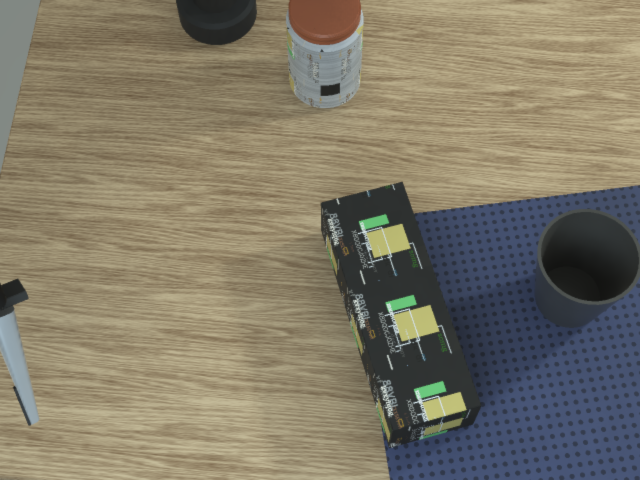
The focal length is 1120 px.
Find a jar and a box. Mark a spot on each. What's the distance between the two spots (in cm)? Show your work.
Jar: at (324, 50), depth ≈ 100.5 cm
Box: at (398, 315), depth ≈ 94.4 cm
Difference in the image plane ≈ 24.3 cm
Depth difference = 100.5 − 94.4 = 6.1 cm
Total distance = √(difference in the image plane² + depth difference²) = √(24.3² + 6.1²) = 25.1 cm
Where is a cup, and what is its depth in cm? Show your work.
Location: (584, 266)
Edge pixels: (587, 209), (587, 323)
Apparent span = 323 − 209 = 114 px
True span ≈ 10.1 cm
Distance from the camera = focal length × true span / apparent span = 1120 × 10.1 / 114 = 99.2 cm
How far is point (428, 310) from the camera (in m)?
0.945
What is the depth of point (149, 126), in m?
1.094
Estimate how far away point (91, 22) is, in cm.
114.5
